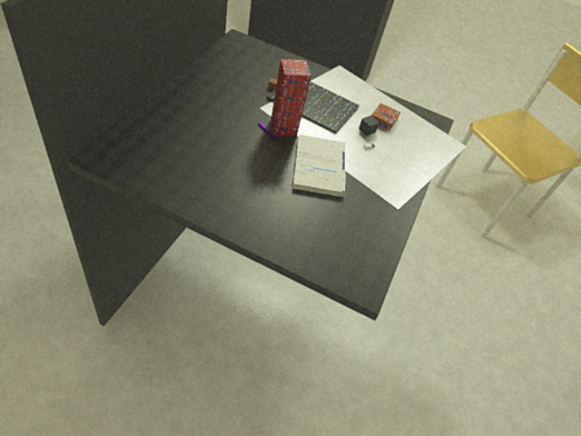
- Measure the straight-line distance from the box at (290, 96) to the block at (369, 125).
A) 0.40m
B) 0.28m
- B) 0.28m
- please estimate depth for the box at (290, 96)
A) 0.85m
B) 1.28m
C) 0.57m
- B) 1.28m
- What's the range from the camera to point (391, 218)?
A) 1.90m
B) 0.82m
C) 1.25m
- C) 1.25m
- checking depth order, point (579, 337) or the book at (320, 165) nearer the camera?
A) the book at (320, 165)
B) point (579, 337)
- A) the book at (320, 165)
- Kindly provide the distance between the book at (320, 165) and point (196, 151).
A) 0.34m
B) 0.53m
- A) 0.34m
